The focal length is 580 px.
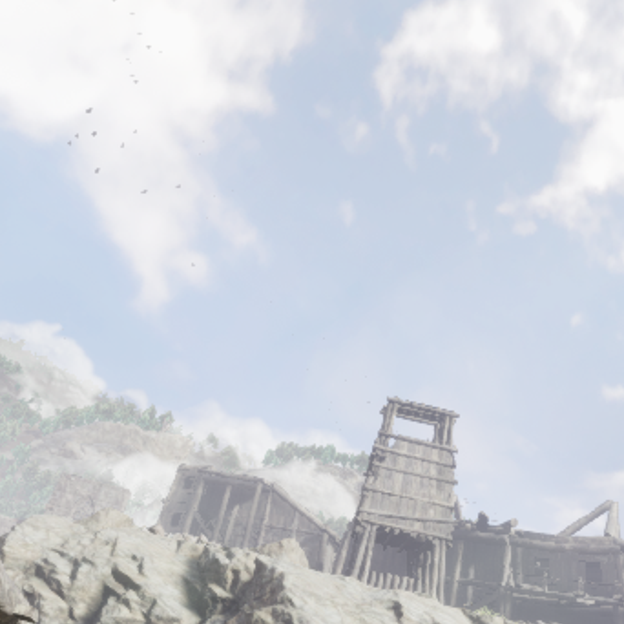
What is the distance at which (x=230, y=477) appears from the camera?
42.3 m

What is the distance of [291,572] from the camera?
44.5 feet

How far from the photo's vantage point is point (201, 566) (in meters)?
15.3

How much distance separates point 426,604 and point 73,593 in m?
8.94

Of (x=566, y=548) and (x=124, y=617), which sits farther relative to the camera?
(x=566, y=548)

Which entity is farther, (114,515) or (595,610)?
(595,610)

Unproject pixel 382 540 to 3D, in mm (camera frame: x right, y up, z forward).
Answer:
(3113, -10186, 24168)

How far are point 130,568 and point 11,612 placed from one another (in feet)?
27.9

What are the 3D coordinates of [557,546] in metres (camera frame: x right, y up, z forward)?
(12.17, -11.85, 26.83)

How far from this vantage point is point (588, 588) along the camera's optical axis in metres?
25.2

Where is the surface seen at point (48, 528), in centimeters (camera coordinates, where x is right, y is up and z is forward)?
(-714, -614, 1609)

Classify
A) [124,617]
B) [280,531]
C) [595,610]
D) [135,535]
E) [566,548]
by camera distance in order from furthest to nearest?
[280,531], [566,548], [595,610], [135,535], [124,617]

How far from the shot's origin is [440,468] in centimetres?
2337

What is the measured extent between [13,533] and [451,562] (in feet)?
70.5

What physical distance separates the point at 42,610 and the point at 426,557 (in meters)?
15.7

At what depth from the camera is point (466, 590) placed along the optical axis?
27495 millimetres

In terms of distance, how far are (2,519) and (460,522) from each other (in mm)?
42044

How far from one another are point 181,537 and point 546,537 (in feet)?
63.5

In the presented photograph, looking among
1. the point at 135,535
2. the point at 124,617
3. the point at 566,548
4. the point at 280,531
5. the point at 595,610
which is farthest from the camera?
the point at 280,531

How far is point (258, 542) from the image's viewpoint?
41111mm

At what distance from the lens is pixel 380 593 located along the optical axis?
1462 centimetres

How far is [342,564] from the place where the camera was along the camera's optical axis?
103 feet
